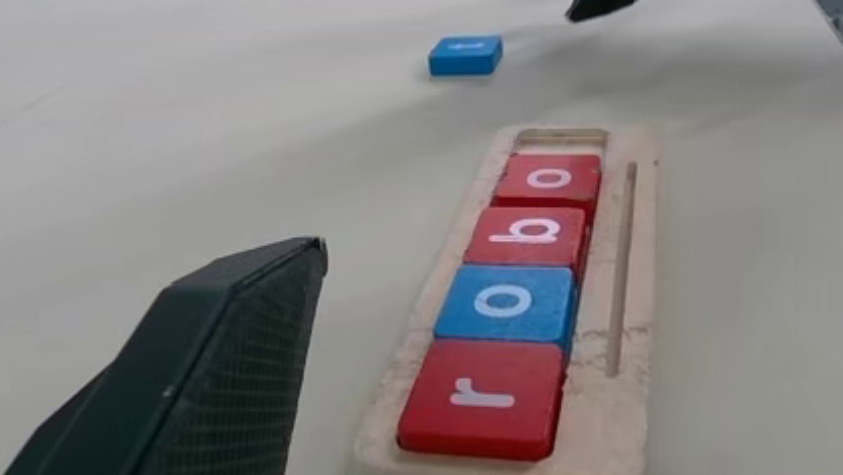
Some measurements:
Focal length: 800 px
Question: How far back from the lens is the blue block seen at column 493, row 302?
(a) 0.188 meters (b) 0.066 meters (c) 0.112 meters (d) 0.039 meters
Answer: a

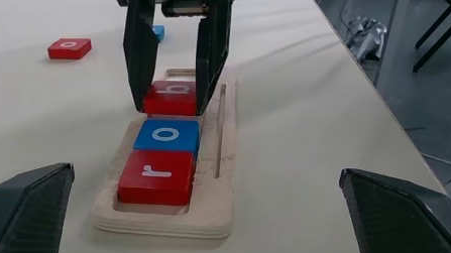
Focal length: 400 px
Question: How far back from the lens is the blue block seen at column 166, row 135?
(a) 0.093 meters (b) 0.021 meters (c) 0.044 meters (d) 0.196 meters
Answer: d

